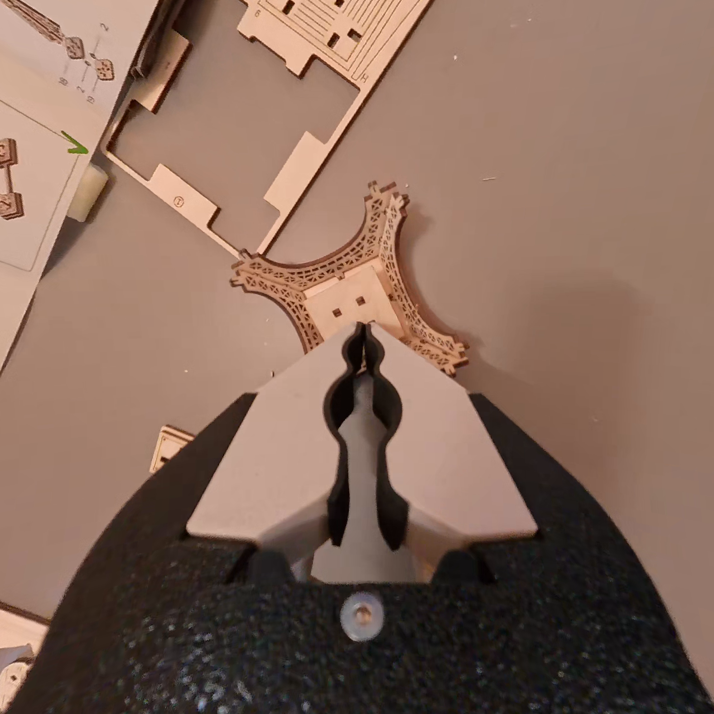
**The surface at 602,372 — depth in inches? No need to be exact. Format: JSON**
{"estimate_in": 6}

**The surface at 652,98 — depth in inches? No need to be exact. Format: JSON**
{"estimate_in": 5}

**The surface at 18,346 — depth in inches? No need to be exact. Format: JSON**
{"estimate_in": 8}

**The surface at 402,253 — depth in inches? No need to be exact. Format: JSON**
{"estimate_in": 6}

